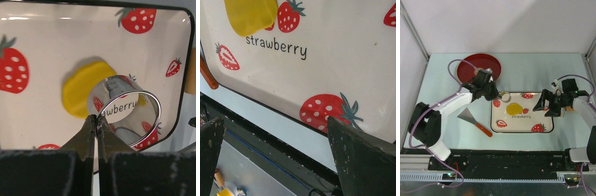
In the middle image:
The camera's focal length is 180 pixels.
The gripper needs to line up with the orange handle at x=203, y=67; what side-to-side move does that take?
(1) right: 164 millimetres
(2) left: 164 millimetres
2

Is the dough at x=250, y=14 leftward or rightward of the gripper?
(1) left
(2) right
1

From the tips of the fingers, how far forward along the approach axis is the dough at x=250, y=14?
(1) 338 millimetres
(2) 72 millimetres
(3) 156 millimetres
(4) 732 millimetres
3

